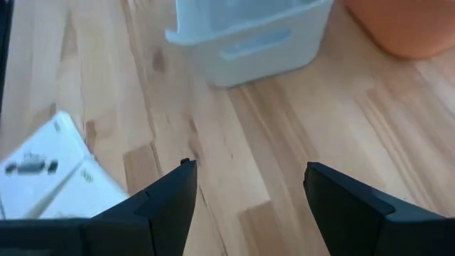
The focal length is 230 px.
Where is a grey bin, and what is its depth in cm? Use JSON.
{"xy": [249, 29], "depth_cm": 17.0}
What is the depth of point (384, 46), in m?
0.21
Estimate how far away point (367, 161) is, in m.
0.19
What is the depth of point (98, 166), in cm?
24.8
